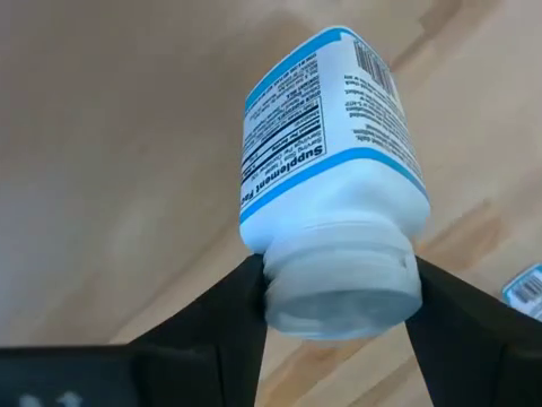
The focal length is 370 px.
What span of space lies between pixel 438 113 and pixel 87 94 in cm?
15.5

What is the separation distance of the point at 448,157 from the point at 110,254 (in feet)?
0.585

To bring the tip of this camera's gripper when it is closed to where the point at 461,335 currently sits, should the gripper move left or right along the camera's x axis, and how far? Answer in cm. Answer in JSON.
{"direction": "right", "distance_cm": 1.8}

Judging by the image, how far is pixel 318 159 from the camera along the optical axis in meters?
0.086

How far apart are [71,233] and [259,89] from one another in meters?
0.114

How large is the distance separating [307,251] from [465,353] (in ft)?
0.122

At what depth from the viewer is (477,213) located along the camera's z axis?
0.209 m

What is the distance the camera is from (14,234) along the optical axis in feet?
0.554

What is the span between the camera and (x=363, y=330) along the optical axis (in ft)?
0.298

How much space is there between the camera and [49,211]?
0.166 m

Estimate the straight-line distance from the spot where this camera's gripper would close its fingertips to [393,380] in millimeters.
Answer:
221

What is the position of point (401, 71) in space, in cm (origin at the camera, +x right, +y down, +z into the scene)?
(5.9, -5.9, 16.1)

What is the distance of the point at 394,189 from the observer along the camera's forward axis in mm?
83

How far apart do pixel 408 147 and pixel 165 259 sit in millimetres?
136

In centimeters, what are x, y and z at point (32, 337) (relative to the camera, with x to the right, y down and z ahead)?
(-12.3, 6.9, 19.8)

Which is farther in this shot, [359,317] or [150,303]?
[150,303]

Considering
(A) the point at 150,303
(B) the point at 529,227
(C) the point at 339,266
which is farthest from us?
(B) the point at 529,227

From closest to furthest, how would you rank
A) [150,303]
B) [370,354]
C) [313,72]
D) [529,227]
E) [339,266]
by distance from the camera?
1. [339,266]
2. [313,72]
3. [150,303]
4. [529,227]
5. [370,354]

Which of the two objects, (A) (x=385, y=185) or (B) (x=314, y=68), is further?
(B) (x=314, y=68)

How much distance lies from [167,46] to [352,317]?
11.9 centimetres

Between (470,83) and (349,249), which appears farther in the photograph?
(470,83)

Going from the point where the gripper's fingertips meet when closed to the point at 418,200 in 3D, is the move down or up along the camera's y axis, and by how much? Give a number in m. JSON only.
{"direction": "up", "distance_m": 0.021}

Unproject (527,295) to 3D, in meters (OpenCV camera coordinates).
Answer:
(0.173, 0.062, 0.230)

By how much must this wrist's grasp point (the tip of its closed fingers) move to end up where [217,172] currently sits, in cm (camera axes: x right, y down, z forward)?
(-4.4, -3.4, 6.2)

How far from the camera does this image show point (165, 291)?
0.198 meters

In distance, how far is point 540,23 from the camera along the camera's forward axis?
0.160 meters

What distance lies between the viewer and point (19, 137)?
150 mm
